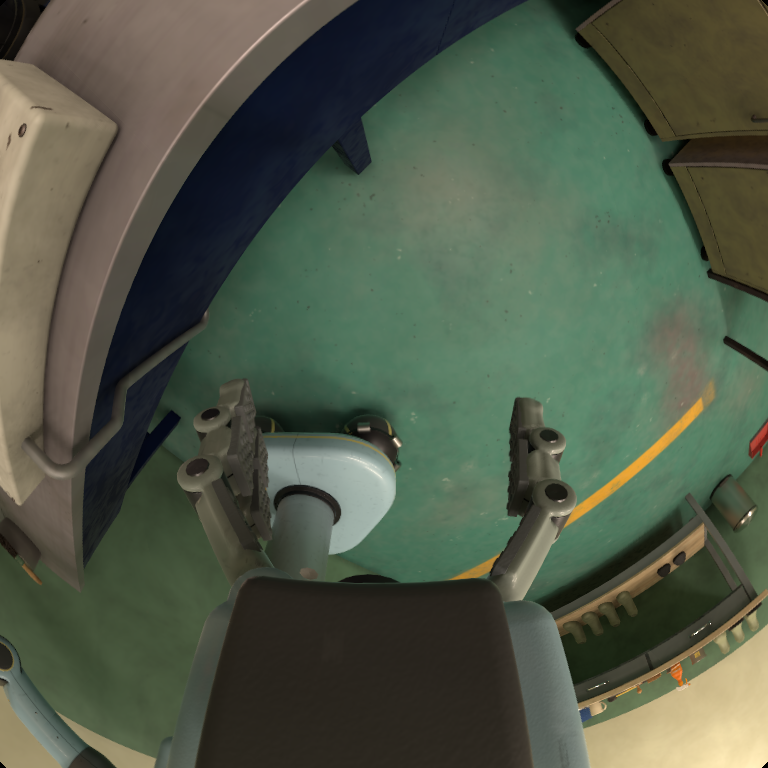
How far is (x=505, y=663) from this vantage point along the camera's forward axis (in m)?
0.022

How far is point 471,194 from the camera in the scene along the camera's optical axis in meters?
0.708

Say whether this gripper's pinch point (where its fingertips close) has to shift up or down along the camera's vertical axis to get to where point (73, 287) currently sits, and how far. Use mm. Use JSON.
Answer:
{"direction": "up", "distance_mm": 72}

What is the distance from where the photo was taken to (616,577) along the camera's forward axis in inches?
55.42

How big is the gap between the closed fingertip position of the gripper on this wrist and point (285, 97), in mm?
233

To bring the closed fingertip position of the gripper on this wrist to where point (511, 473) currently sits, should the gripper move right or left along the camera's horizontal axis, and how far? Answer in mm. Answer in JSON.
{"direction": "right", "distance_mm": 49}

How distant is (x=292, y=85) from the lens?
0.153 metres

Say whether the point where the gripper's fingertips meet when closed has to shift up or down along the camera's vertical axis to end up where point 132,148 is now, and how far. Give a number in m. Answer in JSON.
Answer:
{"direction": "up", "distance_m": 0.127}

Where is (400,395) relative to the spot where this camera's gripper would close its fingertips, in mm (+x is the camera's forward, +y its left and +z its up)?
(839, -50, -20)

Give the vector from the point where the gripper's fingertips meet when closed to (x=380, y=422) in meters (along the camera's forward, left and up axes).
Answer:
(0.775, 0.010, -0.094)

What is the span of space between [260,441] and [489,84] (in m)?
0.958

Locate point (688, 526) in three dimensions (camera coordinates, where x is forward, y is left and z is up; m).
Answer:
(1.203, -1.838, -0.860)

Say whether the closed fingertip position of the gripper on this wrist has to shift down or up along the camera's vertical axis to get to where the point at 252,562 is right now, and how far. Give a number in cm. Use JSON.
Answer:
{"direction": "down", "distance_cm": 2.5}

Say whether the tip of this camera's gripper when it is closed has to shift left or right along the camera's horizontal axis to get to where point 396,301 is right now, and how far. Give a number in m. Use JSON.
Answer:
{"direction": "right", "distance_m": 0.033}

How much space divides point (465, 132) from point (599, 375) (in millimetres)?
867

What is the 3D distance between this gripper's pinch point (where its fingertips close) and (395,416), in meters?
0.880

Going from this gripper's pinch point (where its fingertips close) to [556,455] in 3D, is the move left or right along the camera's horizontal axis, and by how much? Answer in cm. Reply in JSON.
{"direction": "right", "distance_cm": 6.4}

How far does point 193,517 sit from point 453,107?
1559 millimetres

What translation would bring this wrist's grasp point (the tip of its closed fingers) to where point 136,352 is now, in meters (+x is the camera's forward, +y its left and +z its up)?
(0.131, 0.264, 0.049)

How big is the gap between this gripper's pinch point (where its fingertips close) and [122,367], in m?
0.297
